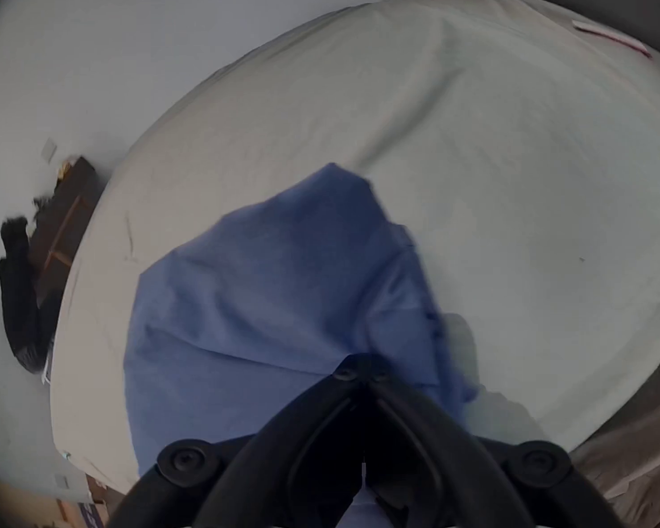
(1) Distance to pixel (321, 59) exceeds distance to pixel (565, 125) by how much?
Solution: 26.9 centimeters
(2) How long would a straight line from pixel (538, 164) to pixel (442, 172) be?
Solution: 7.9 centimeters
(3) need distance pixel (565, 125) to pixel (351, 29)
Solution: 64.9 centimeters
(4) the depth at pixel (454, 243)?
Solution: 14.2 centimeters
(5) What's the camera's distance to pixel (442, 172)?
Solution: 16.8 centimeters
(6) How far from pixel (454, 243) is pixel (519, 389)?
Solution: 9.4 centimeters
